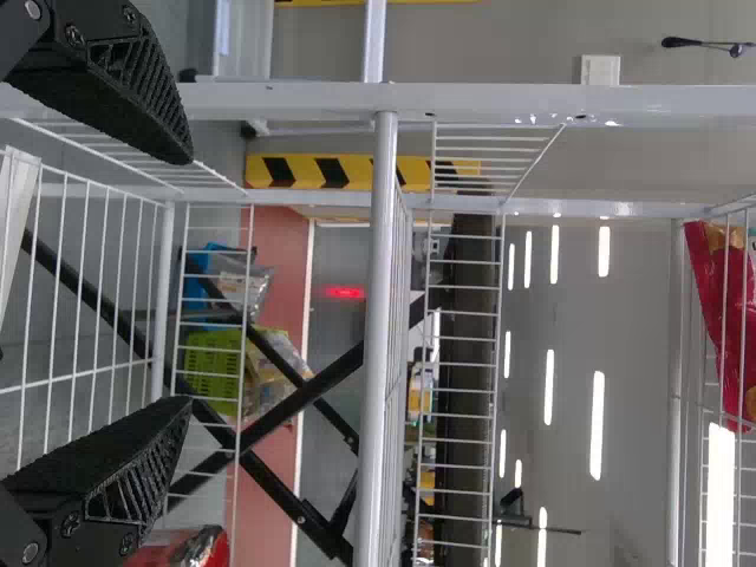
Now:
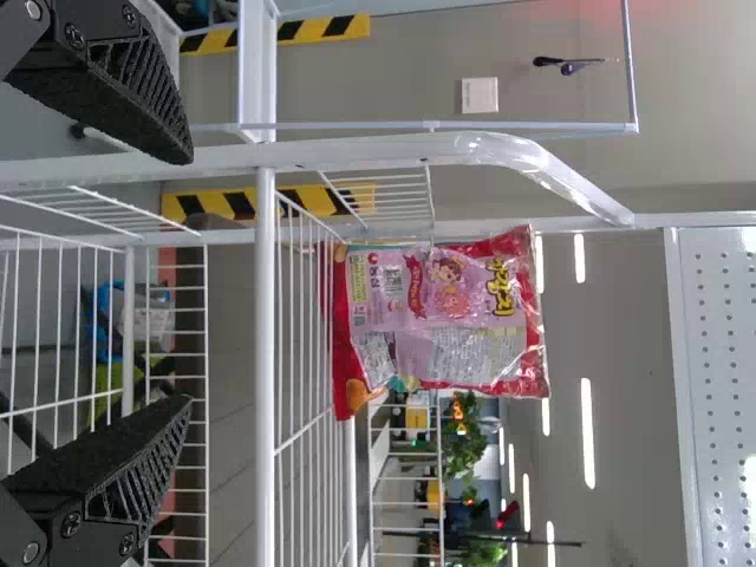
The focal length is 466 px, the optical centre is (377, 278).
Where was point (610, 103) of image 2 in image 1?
hidden
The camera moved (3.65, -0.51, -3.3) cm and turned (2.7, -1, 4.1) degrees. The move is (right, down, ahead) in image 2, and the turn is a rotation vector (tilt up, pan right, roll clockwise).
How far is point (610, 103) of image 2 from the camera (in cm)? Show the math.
In image 1: hidden, so can't triangulate
Estimated depth ≈ 146.0 cm
